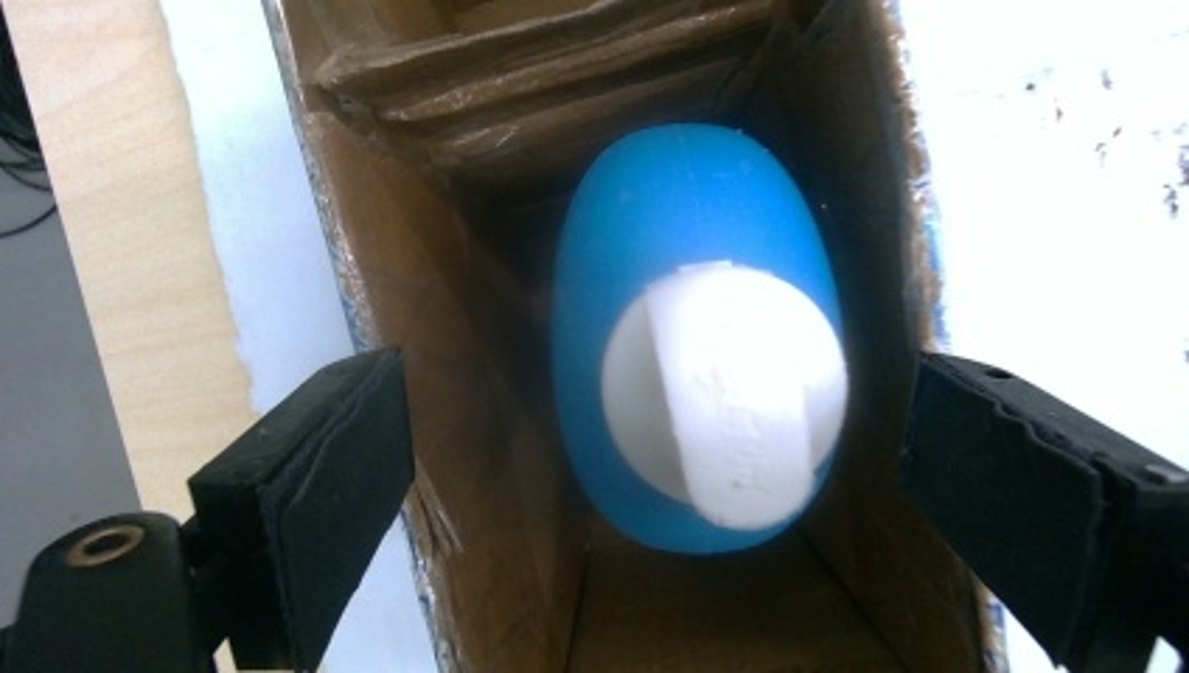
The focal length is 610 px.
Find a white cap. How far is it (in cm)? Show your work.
Location: (724, 368)
Edges: (613, 334), (833, 444)
Size in pixels = √((833 - 613)² + (444 - 334)²) = 246 px
True size ≈ 3.2 cm
Distance from the camera = focal length × true size / size in pixels = 610 × 3.2 / 246 = 7.9 cm
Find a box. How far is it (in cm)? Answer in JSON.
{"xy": [464, 96], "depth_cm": 14.3}
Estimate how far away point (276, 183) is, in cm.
28.3
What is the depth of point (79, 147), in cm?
30.2
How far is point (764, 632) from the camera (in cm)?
17.3
